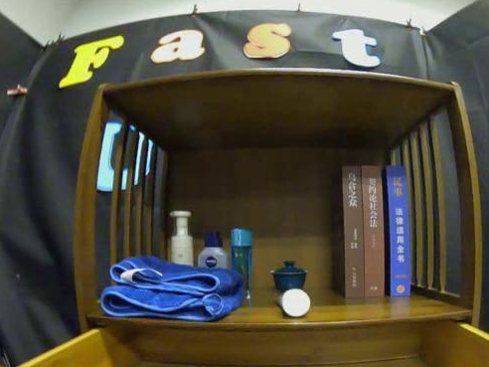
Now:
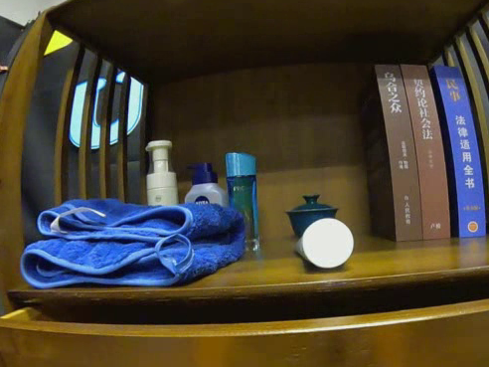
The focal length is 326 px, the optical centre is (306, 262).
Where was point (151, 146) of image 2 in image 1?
[176, 214]
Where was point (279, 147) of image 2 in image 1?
[268, 217]
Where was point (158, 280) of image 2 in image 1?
[200, 318]
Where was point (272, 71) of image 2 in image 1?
[267, 152]
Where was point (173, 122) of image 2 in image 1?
[187, 187]
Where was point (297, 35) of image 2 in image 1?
[289, 131]
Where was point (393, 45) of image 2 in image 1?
[361, 137]
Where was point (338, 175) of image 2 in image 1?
[310, 243]
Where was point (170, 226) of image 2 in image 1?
[204, 285]
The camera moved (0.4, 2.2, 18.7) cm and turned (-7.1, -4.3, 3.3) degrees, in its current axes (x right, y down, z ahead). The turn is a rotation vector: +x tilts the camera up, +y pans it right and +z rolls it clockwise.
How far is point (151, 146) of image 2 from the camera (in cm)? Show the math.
Match in image 1: (176, 214)
Lens distortion: too large to triangulate
Depth ≈ 38.4 cm
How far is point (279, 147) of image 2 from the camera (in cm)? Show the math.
Match in image 1: (268, 217)
Lens distortion: too large to triangulate
Depth ≈ 51.6 cm
